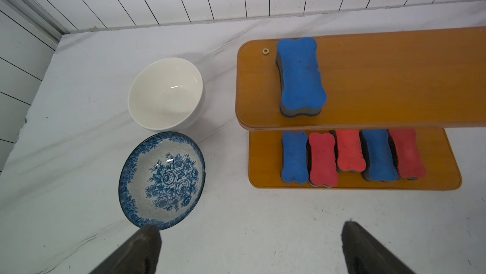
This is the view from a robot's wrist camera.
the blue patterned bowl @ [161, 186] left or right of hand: left
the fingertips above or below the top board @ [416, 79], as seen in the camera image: below
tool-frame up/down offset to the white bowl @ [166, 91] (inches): down 1.0
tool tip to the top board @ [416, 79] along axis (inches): 4.3
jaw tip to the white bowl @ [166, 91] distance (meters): 0.304
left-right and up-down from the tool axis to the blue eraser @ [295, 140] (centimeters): right 7.4, down 6.4
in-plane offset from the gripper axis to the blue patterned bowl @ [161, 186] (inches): left 5.0, down 5.1
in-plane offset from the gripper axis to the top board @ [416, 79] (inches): right 6.1, up 1.6
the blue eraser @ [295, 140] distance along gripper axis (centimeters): 17.7
